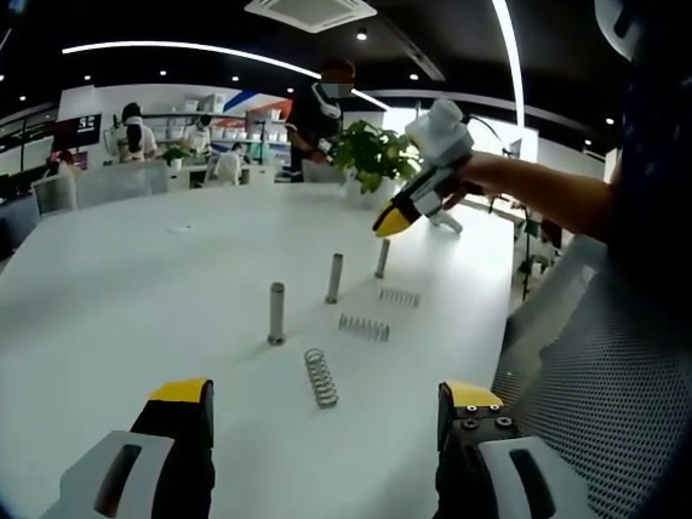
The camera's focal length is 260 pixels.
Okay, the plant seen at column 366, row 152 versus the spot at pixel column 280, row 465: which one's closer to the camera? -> The spot at pixel column 280, row 465.
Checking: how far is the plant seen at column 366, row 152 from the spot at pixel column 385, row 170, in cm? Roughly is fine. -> 10 cm.
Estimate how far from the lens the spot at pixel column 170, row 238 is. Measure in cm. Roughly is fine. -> 43 cm.
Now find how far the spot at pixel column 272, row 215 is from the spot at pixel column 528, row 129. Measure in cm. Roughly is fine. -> 566 cm.
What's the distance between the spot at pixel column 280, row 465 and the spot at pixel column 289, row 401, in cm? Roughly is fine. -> 5 cm.
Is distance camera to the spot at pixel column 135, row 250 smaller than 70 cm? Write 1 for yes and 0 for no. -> 1
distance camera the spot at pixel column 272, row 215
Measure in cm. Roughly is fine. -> 67 cm.
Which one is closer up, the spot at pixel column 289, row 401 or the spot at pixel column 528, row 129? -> The spot at pixel column 289, row 401.
